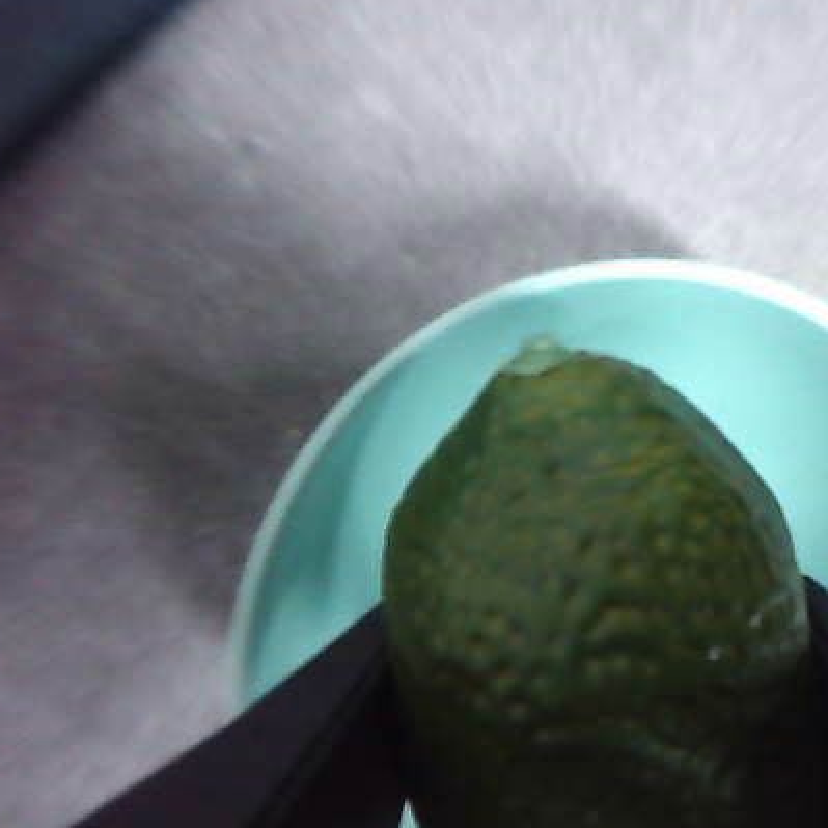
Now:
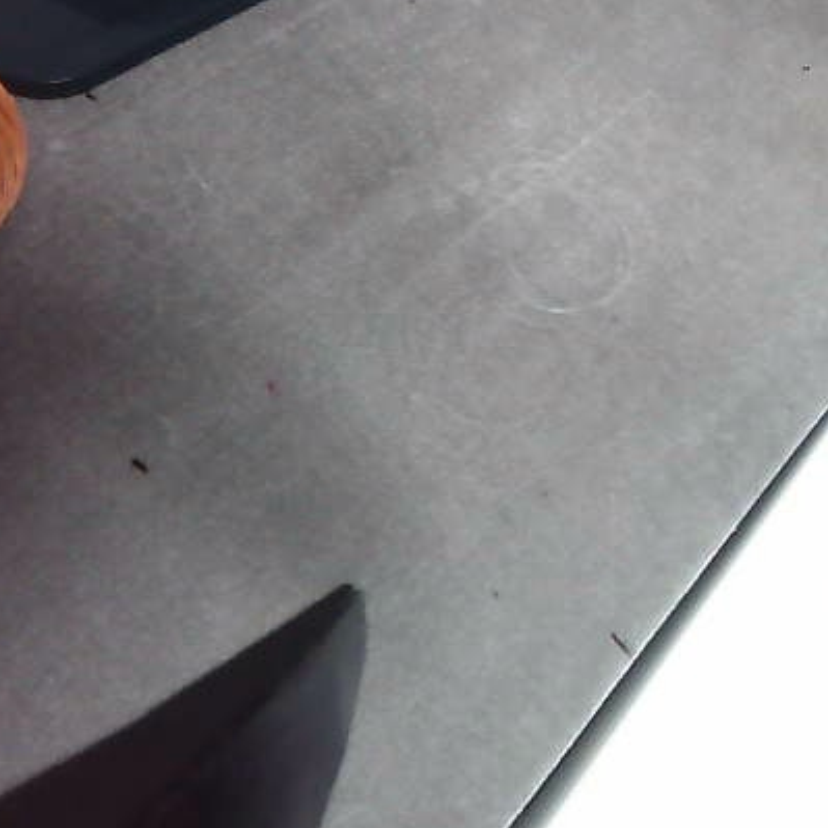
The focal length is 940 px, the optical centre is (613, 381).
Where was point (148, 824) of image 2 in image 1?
on the gripper
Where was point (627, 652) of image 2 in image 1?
out of view
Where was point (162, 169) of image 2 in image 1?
out of view
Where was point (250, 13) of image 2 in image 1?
out of view
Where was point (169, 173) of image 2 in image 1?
out of view
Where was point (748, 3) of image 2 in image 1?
out of view
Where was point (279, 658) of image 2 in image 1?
on the gripper
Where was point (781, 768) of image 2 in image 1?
out of view
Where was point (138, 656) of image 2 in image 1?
out of view
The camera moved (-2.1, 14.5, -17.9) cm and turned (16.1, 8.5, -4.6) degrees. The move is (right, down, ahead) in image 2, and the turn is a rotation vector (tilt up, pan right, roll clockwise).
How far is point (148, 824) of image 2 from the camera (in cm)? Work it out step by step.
Match in image 1: it moves with the camera, so can't triangulate
Depth by eye ≈ 7.5 cm
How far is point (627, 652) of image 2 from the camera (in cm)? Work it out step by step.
Match in image 1: out of view, so can't triangulate
Depth by eye ≈ 31.7 cm
